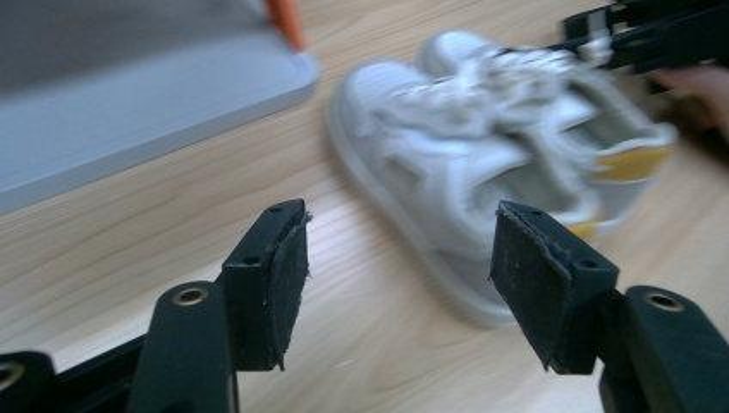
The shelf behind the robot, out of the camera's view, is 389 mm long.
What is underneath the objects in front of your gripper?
A light wood-grain surface
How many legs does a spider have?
A spider has eight legs.
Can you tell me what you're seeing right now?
I see a pair of white shoes with yellow heel patches on a light wood-grain surface, with a flat grey object nearby and black gripper parts around the edges.
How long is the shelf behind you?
389 mm
Are the camera and the spot at pixel column 150, row 198 separated by more than 0.4 m?
nope
distance camera the blurred sneakers located at column 499, row 155
(Unit: metres) Roughly is fine. Reply in plain English.
In camera coordinates, the blurred sneakers located at column 499, row 155 have a depth of 0.16 m.
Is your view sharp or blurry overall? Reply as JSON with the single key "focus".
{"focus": "blurry"}
